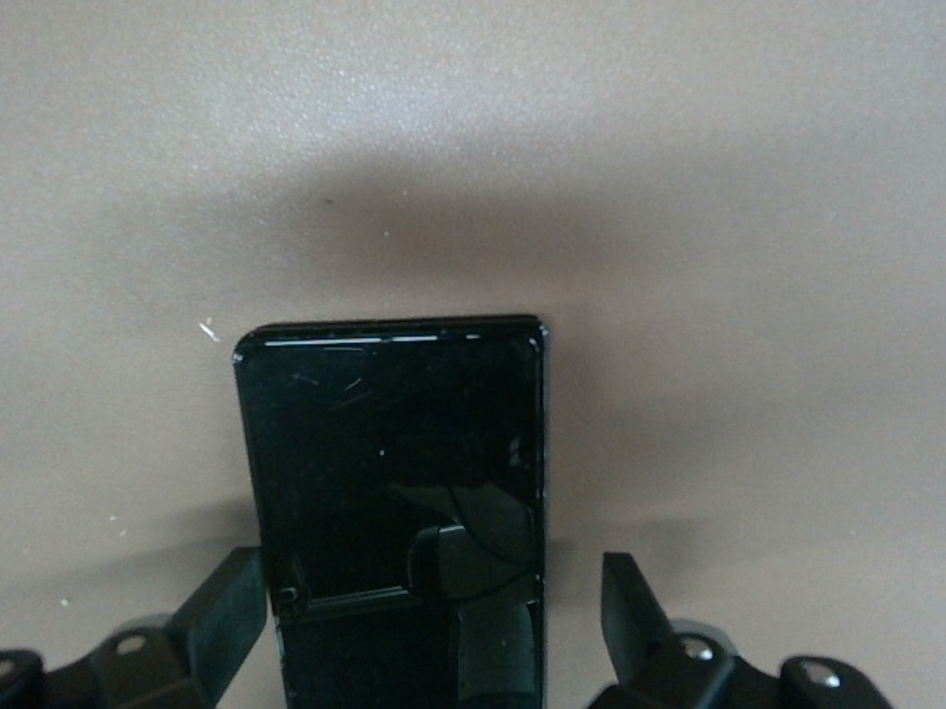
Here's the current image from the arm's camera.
required TCP move to reach the phone at (393, 488)	Left: 1.0 centimeters, up: 3.1 centimeters, back: 2.1 centimeters.
